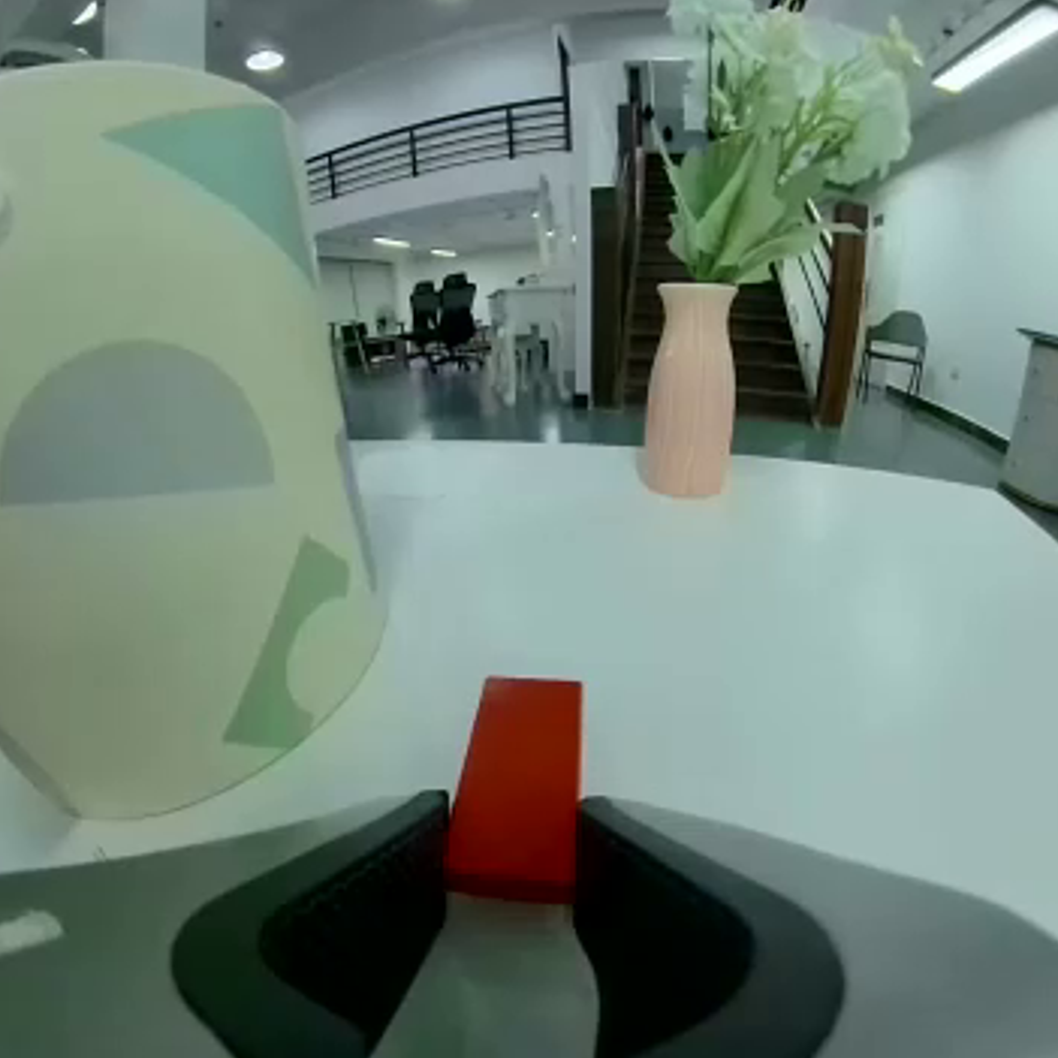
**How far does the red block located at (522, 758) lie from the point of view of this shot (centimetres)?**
11.3 centimetres

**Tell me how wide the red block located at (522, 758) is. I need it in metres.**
0.030 metres

